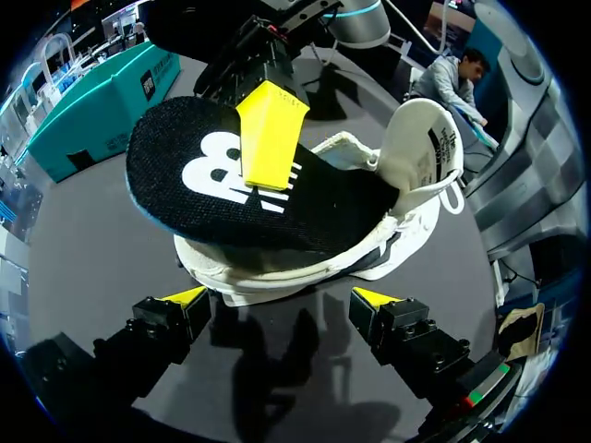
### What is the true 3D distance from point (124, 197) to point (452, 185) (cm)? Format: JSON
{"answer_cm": 58.4}

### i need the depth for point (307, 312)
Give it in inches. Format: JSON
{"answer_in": 7.0}

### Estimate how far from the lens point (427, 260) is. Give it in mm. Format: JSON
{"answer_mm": 217}

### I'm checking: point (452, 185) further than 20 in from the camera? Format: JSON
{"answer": false}

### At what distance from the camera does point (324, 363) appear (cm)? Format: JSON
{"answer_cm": 15.6}

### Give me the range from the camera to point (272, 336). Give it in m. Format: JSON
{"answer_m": 0.165}

